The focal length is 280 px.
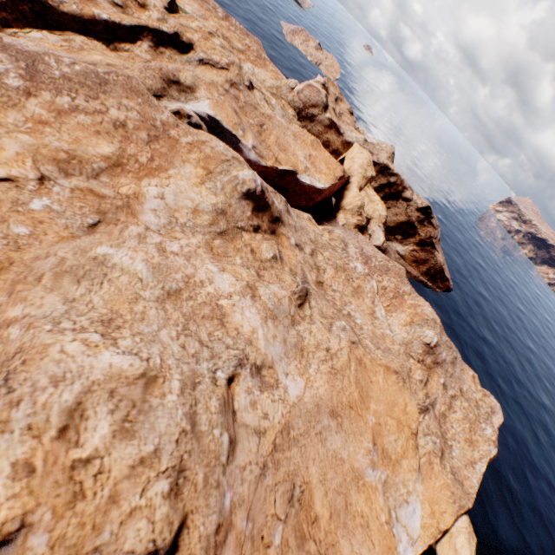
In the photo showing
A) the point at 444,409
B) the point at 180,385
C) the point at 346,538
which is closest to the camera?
the point at 180,385

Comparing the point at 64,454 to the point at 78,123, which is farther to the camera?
the point at 78,123

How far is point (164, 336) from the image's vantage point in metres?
12.2

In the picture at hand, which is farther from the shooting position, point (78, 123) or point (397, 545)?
point (78, 123)

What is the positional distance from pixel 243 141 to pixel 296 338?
1986 centimetres

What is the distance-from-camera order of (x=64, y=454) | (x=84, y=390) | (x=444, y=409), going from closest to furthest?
(x=64, y=454) → (x=84, y=390) → (x=444, y=409)

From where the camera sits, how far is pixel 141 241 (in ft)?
50.8

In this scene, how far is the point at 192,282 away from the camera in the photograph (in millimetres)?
15531

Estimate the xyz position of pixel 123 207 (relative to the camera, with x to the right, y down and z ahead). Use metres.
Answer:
(-8.88, -4.03, 16.00)

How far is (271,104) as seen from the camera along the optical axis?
40094 mm

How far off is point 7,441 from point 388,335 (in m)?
22.9

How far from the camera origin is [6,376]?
841 cm

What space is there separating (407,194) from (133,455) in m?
59.8

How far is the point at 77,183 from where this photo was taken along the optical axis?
14969 mm

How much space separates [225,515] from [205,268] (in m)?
11.6

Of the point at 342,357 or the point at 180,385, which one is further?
the point at 342,357

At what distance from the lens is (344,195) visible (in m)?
43.0

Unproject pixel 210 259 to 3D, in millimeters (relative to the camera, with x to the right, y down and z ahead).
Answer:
(-4276, -1131, 17656)

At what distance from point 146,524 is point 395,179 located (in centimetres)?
5929

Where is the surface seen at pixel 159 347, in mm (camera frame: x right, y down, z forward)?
(-4925, 2905, 11547)

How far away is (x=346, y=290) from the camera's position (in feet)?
81.8

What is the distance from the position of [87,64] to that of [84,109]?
3.96m

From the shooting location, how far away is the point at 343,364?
17.1 meters
